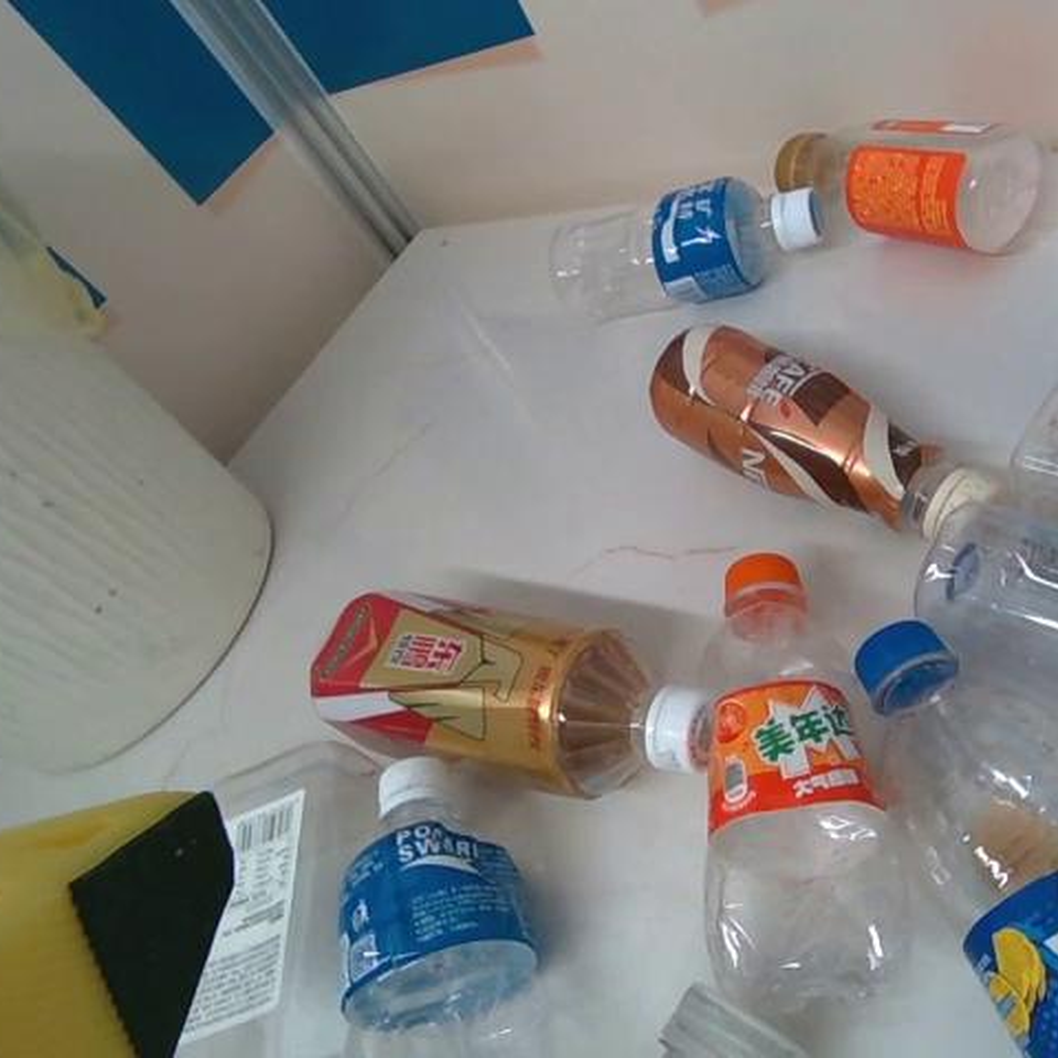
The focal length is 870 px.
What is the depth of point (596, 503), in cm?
45.9
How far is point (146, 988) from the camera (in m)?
0.08
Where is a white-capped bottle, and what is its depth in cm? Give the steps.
Pixel: (708, 243)
Endpoints: (554, 280), (821, 213)
Apparent size = √((821 - 554)² + (280 - 213)²) = 275 px
Physical size ≈ 16.2 cm
Depth = focal length × physical size / apparent size = 870 × 16.2 / 275 = 51.3 cm
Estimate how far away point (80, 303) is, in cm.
46.6
